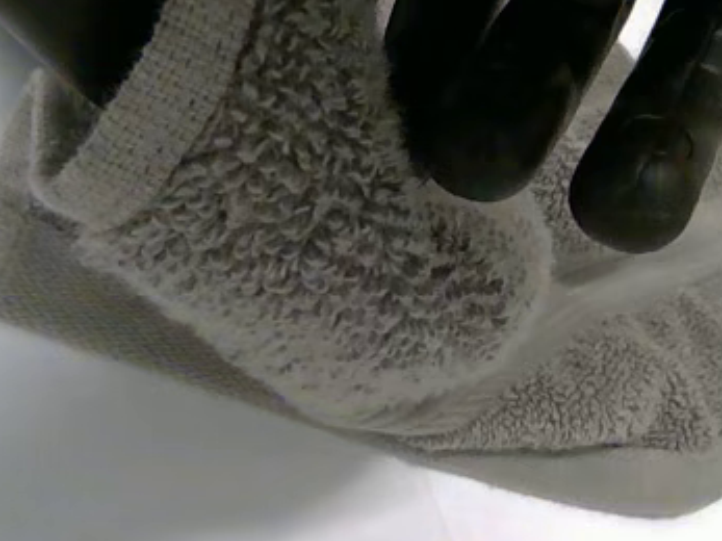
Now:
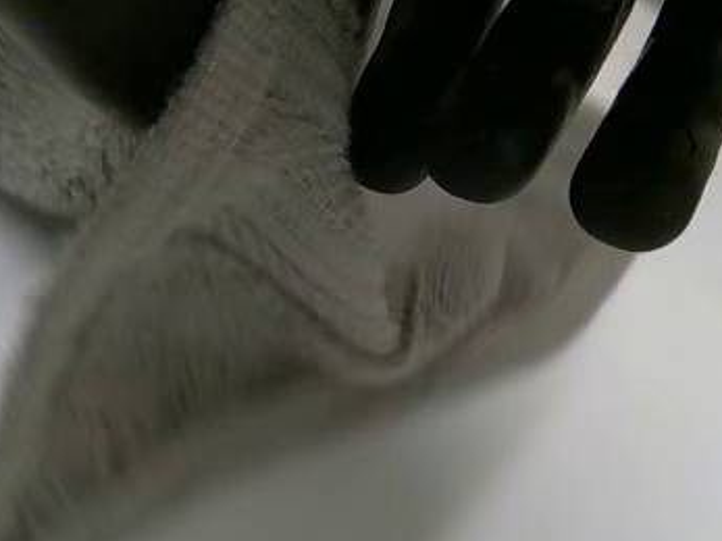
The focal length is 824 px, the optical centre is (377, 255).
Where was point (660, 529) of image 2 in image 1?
out of view
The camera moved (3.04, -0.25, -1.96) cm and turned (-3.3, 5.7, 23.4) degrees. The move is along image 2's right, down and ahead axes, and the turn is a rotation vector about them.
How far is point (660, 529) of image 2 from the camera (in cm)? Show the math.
Same point in image 1: out of view, so can't triangulate
Estimated depth ≈ 24.5 cm
